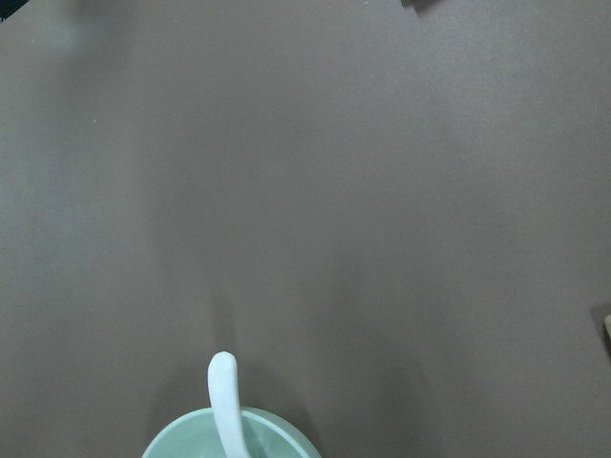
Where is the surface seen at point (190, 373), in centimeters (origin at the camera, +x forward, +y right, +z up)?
(33.4, -8.8, -11.0)

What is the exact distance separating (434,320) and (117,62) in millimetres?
343

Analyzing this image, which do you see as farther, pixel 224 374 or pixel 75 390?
pixel 75 390

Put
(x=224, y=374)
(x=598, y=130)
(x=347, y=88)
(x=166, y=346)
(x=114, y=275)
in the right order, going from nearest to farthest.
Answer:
1. (x=224, y=374)
2. (x=598, y=130)
3. (x=347, y=88)
4. (x=166, y=346)
5. (x=114, y=275)

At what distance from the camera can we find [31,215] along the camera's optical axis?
40.3cm

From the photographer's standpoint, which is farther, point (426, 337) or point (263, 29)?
point (263, 29)

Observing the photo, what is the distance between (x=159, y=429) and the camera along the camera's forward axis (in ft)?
1.102

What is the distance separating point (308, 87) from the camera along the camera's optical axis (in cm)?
33.2

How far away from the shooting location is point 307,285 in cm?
31.3

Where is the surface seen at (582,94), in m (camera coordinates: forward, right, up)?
(0.273, 0.171, 0.082)

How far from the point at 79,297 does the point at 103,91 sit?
0.600 ft

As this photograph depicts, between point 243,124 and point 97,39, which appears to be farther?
point 97,39

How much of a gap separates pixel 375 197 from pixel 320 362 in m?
0.120

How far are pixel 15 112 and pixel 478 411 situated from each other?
1.557 ft

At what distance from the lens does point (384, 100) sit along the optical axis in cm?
31.2

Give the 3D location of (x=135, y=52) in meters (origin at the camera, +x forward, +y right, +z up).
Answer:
(0.389, -0.151, 0.154)

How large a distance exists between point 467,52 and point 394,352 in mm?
207

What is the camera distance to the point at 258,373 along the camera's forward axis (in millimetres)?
317

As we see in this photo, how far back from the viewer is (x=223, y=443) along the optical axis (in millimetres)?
257

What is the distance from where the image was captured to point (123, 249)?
0.367m

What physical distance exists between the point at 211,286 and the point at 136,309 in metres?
0.070

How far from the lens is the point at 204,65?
14.31 inches

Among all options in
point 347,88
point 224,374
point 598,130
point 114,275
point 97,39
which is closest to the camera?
point 224,374
